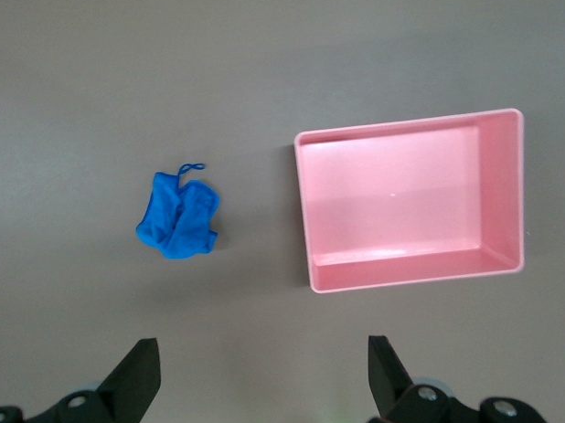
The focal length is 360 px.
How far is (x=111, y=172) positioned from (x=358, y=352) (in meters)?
0.55

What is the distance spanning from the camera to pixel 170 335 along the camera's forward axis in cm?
65.7

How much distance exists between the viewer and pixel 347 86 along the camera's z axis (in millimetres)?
580

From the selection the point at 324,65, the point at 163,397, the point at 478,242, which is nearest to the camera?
the point at 324,65

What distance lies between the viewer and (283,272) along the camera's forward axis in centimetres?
63.3

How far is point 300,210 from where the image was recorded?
61.4cm

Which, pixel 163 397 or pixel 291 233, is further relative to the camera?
pixel 163 397

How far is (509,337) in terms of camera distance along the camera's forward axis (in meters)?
0.64

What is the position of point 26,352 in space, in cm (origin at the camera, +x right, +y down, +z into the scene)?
(-48.5, 26.7, 66.7)

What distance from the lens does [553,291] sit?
62.6 cm

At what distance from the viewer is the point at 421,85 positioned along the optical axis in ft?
1.89

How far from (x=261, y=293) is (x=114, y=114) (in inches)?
15.67

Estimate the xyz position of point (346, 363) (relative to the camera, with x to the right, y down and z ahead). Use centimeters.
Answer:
(11.9, 28.5, 65.7)

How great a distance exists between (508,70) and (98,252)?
0.77 m

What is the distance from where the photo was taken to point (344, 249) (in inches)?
24.52

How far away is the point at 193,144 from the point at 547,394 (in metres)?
0.80

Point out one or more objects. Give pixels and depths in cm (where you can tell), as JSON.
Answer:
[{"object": "bin", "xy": [308, 213]}, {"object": "rag", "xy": [178, 220], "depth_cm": 59.1}]

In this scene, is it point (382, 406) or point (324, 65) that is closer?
point (382, 406)
